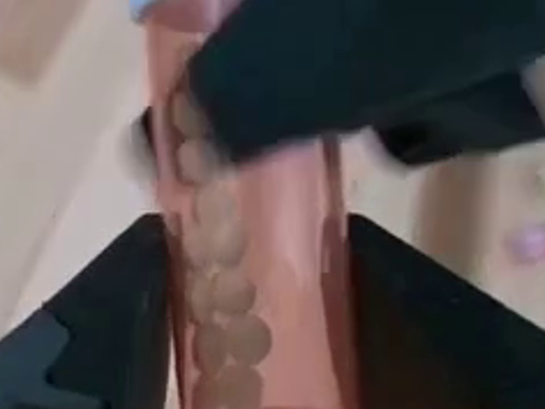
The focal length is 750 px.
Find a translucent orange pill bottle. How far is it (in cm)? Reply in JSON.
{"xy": [255, 216], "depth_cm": 8.9}
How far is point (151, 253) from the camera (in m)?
0.089
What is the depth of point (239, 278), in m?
0.089
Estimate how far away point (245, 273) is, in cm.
8.8
